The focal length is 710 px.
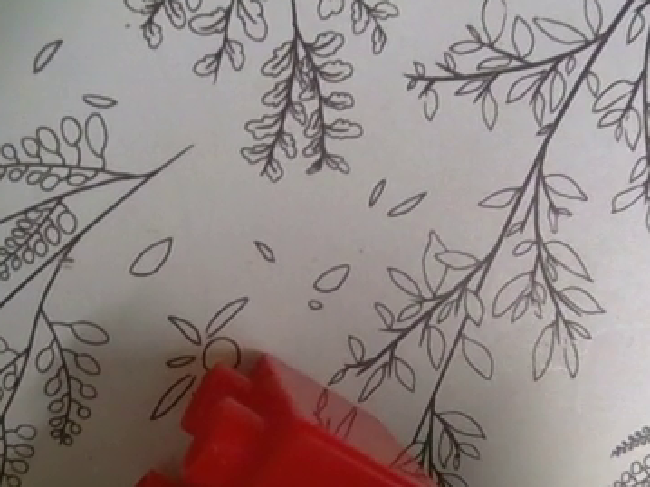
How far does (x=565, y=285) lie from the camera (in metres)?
0.10

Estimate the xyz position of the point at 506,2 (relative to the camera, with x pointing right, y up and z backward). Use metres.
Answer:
(0.024, 0.032, -0.097)

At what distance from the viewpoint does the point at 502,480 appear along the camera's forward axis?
10.1cm

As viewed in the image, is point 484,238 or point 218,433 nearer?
point 218,433

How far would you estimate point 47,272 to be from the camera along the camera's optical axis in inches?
3.43

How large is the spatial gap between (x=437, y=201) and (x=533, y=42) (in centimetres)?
2.5

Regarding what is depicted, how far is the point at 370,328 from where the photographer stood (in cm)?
9.6

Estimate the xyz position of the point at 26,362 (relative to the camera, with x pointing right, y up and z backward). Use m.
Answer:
(-0.038, -0.015, -0.087)

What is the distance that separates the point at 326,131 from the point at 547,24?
34 mm

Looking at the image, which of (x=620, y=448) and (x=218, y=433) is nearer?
(x=218, y=433)

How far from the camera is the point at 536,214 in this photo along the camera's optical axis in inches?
3.93

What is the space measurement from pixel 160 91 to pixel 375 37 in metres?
0.03

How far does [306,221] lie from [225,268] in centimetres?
1.2

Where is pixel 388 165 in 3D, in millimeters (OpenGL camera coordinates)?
(8, 10, -95)

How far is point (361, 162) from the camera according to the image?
94 millimetres

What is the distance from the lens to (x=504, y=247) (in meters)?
0.10

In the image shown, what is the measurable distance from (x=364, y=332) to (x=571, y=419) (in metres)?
0.03

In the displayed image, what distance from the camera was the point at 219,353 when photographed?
9.2cm

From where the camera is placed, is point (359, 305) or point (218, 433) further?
point (359, 305)

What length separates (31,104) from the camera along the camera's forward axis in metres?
0.09

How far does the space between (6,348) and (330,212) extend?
0.147 ft
